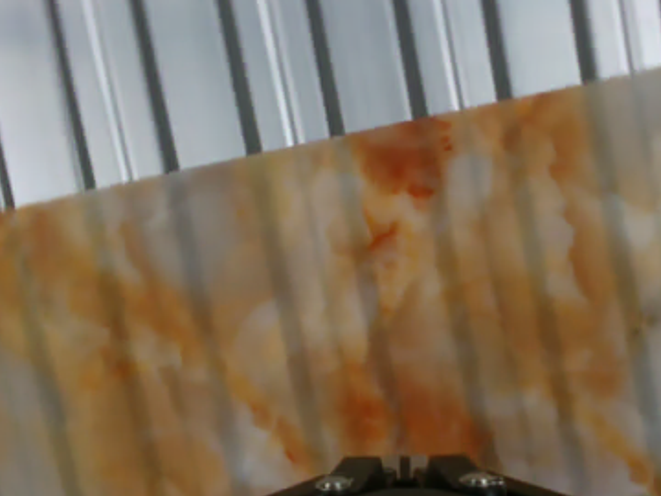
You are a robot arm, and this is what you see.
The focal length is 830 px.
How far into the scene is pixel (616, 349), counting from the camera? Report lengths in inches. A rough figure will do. 15 inches.
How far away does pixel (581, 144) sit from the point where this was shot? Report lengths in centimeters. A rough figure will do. Estimated at 37 centimeters.
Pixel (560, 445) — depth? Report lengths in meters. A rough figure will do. About 0.38 meters.
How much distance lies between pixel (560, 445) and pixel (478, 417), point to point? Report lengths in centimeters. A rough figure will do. roughly 4 centimeters
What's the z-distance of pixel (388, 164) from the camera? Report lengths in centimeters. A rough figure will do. 38 centimeters or so.
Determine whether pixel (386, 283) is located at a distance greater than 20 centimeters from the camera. Yes.
